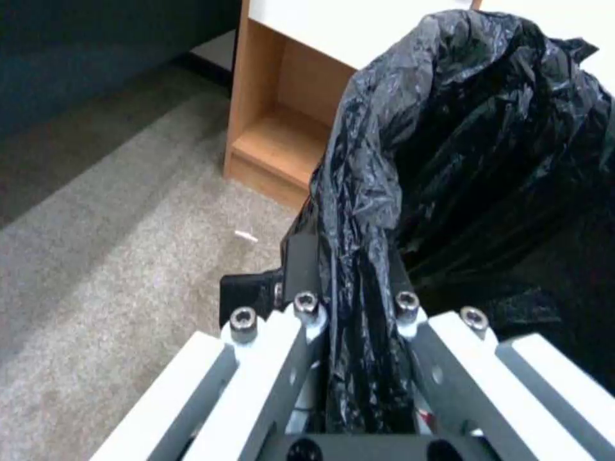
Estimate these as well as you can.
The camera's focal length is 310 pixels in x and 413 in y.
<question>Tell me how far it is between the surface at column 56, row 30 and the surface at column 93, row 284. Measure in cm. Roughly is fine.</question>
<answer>27</answer>
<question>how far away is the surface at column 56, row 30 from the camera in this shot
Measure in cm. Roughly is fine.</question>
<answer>37</answer>
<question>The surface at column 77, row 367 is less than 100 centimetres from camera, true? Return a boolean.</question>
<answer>True</answer>
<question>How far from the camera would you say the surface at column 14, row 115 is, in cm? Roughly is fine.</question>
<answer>35</answer>
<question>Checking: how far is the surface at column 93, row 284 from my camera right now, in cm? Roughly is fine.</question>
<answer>48</answer>
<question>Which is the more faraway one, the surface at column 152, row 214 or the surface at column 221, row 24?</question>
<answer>surface at column 221, row 24</answer>
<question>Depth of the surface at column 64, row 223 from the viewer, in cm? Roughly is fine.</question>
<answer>53</answer>
